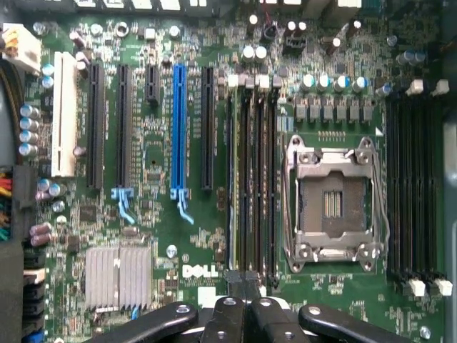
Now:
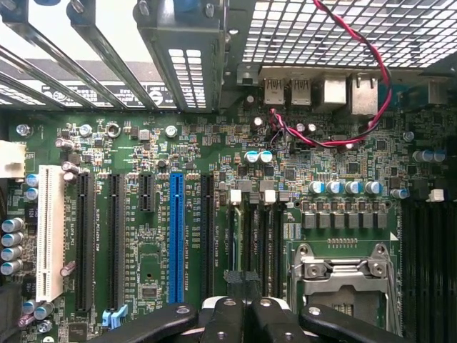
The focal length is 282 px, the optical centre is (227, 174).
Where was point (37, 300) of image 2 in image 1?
[52, 175]
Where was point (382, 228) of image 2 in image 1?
[368, 121]
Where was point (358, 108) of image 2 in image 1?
[343, 1]
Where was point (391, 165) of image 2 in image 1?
[376, 67]
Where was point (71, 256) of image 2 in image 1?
[82, 144]
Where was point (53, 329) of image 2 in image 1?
[66, 209]
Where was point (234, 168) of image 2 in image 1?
[232, 67]
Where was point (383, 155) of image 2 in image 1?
[368, 58]
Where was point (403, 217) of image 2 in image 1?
[387, 113]
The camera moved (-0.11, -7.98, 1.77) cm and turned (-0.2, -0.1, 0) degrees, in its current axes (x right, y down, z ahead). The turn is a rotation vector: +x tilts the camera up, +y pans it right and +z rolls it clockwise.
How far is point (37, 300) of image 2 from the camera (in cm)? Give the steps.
In image 1: (52, 175)
Lens distortion: small
With the camera's turn undone = (52, 175) rotated by (0.2, 0.1, 0) degrees = (53, 174)
Disparity in y = 174 - 300 = -126 px
Pixels from centre = 174 - 174 = 0 px
Depth = (focal length × move down - pixels from centre × move ahead) / disparity = (282 × (-7.98) - 0 × 1.77) / (-126) = (-2250.36 - 0) / (-126) = -2250.36 / (-126) = 17.9 cm
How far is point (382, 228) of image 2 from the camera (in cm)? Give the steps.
In image 1: (368, 121)
Lens distortion: small
With the camera's turn undone = (368, 121) rotated by (0.2, 0.1, 0) degrees = (369, 120)
Disparity in y = 120 - 228 = -108 px
Pixels from centre = 120 - 174 = -54 px
Depth = (focal length × move down - pixels from centre × move ahead) / disparity = (282 × (-7.98) - (-54) × 1.77) / (-108) = (-2250.36 - (-95.58)) / (-108) = -2154.78 / (-108) = 20.0 cm
